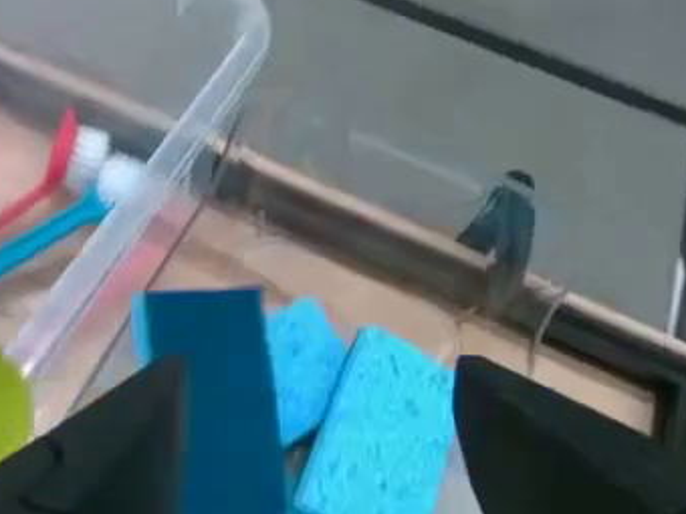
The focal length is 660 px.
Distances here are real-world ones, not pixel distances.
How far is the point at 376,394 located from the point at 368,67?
4.835 feet

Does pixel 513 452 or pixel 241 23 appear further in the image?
pixel 241 23

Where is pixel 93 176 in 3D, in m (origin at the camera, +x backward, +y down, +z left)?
(-0.371, -0.047, 0.146)

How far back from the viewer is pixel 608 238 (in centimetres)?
158.6

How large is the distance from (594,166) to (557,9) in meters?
0.573

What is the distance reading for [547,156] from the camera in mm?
1679

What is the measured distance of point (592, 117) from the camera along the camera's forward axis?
5.851 feet

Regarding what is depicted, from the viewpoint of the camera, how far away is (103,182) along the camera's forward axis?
36.6 cm

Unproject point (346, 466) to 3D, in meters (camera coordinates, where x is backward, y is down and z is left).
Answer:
(-0.328, 0.105, -0.001)

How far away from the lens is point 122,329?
1.187ft

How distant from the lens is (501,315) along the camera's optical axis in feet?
1.354

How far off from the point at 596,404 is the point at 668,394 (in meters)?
0.043

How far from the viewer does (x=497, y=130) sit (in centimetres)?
169.0

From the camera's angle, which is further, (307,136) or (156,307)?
(307,136)

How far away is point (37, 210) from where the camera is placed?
1.205 ft

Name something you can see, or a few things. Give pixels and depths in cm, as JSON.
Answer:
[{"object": "blue rectangular sponges", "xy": [372, 436], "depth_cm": 34.1}]

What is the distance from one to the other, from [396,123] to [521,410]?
159.0 cm

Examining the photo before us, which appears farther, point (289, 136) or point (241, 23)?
point (289, 136)
